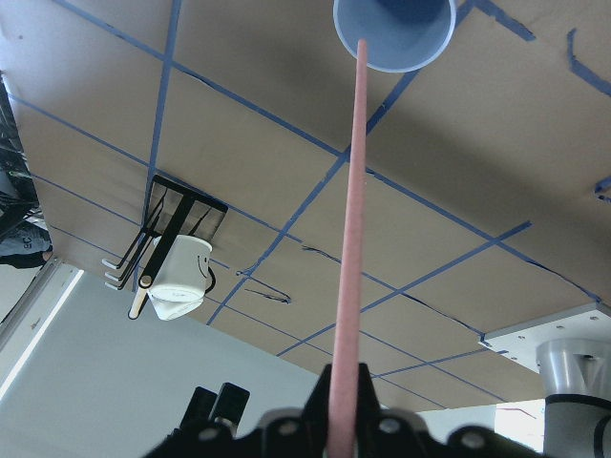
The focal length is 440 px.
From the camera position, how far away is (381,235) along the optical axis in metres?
0.674

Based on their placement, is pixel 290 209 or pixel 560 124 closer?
pixel 560 124

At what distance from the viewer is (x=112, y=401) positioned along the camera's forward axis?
1.662m

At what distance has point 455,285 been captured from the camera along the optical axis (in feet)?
2.383

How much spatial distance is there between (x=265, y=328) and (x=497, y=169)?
33.48 inches

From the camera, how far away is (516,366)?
906 mm

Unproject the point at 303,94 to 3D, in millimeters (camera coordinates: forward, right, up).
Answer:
(498, -5, 150)

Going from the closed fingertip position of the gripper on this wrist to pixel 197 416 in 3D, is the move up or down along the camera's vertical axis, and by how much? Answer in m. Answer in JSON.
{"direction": "down", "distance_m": 0.110}

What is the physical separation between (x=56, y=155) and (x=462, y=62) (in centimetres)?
69.4

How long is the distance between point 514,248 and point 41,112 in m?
0.729

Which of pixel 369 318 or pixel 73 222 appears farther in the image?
pixel 73 222

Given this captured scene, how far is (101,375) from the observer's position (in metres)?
1.693

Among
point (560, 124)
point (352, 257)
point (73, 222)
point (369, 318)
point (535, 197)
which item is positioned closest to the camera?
point (352, 257)

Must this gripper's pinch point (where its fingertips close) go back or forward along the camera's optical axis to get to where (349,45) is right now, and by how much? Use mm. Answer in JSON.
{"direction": "forward", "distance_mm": 149}

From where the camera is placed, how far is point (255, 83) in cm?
50.5

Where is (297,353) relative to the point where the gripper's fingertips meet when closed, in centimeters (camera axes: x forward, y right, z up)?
(113.7, -4.1, -30.6)

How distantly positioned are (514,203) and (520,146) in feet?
0.307

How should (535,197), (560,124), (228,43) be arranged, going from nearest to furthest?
(560,124) → (228,43) → (535,197)

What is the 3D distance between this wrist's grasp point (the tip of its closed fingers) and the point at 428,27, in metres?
0.272

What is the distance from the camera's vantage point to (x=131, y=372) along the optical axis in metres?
1.707

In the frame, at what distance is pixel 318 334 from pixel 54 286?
1.242 metres

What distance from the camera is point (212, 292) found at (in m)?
1.106

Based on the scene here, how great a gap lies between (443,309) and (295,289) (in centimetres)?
30.1

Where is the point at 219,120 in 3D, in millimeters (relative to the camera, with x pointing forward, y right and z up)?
(576, -115, 141)

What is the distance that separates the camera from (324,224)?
2.298ft

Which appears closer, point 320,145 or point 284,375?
point 320,145

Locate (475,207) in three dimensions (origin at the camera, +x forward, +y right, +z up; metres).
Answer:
(0.560, 0.212, 0.027)
